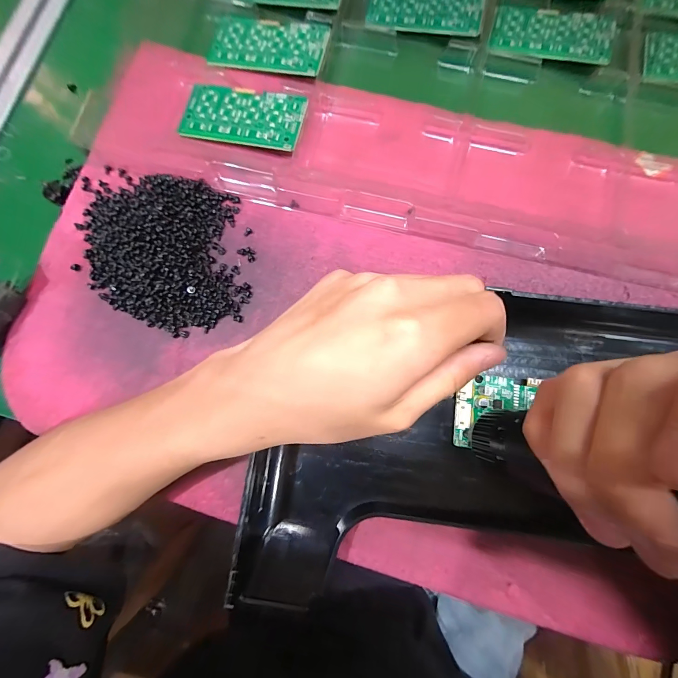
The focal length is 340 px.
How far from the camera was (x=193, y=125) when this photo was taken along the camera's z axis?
0.861ft

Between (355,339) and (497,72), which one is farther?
(497,72)

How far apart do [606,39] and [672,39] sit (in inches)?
2.33

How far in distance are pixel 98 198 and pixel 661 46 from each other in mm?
466

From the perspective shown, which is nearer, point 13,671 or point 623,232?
point 13,671

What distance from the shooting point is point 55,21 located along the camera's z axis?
0.298 metres

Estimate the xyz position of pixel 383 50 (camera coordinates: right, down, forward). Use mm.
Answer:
(37, -241, 283)

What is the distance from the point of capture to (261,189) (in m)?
0.256

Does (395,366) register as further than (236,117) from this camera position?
No

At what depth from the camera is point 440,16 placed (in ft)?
0.921

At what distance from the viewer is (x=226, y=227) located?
25.4 centimetres

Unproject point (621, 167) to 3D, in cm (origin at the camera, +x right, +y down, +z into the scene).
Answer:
(21.3, -12.9, 25.5)

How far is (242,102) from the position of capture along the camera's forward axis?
0.264 m

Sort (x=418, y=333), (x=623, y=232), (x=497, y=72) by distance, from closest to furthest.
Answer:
(x=418, y=333) → (x=623, y=232) → (x=497, y=72)

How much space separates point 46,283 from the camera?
0.247 meters

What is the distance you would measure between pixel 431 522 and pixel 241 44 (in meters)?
0.388

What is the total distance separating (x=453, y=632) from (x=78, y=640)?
32.8 centimetres

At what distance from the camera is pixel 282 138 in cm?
25.5

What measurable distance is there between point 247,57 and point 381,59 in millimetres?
110

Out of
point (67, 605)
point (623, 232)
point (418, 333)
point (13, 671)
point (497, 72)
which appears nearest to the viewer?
point (418, 333)

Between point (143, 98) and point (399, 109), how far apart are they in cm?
20.1

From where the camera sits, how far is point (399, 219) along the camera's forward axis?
0.253 metres

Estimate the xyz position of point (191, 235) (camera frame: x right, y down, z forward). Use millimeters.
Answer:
(-107, -75, 245)
